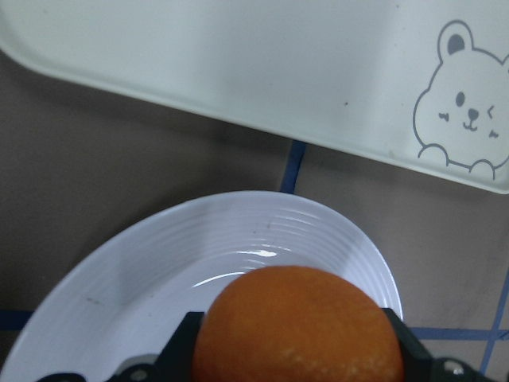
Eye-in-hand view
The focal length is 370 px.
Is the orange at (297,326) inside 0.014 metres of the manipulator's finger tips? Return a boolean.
false
